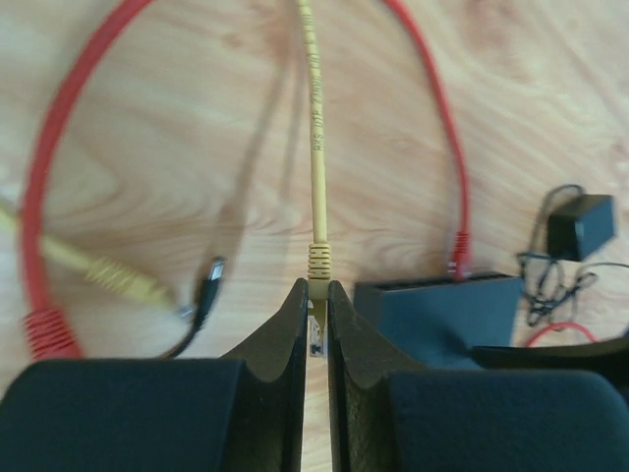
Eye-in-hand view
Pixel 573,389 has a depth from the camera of 3 cm.
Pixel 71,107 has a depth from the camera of 14 cm.
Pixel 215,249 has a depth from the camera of 18 cm.
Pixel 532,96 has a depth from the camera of 31 cm.
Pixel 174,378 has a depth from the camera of 3 cm.
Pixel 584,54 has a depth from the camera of 35 cm.
